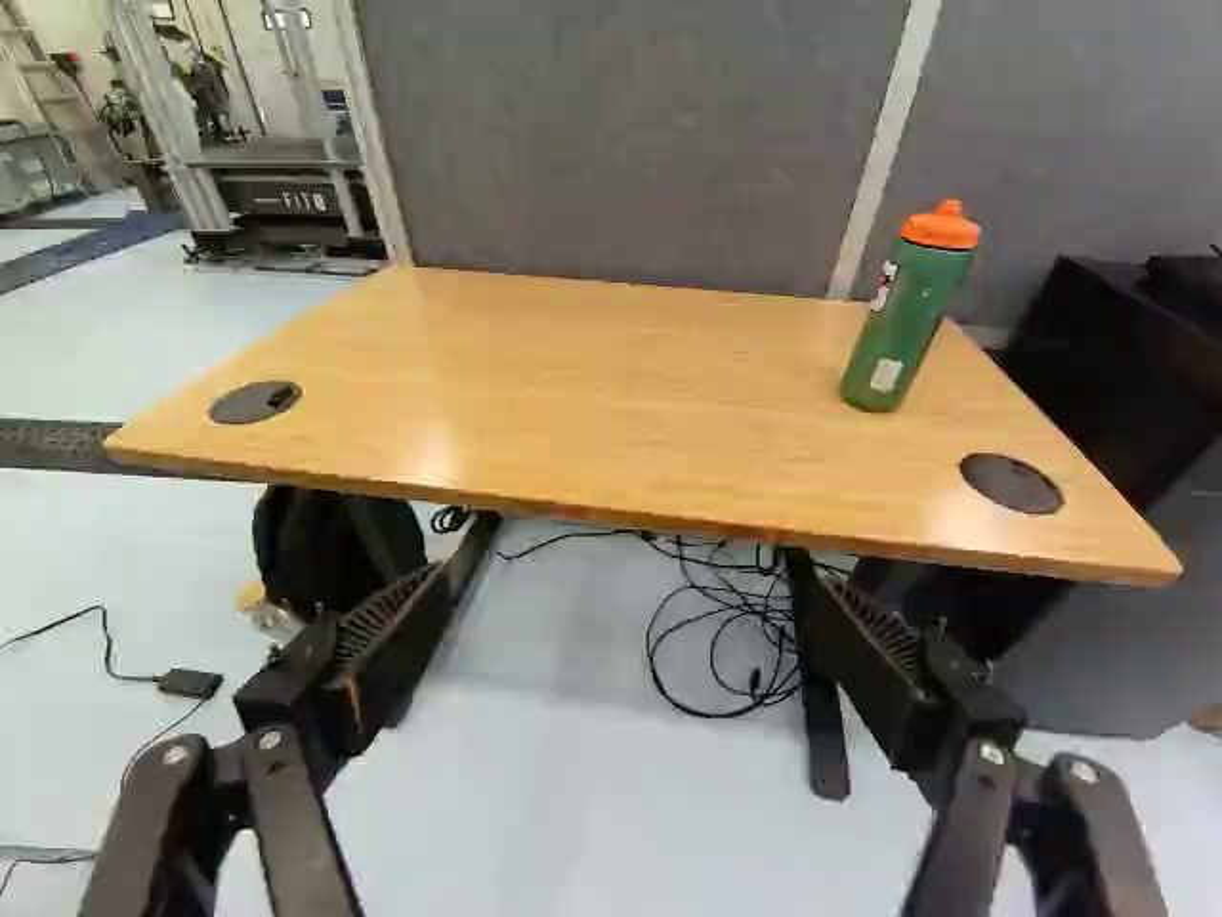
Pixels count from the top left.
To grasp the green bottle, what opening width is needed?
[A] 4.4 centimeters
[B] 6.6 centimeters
B

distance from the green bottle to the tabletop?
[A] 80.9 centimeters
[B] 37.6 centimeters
B

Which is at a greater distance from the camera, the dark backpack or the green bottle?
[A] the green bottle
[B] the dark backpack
B

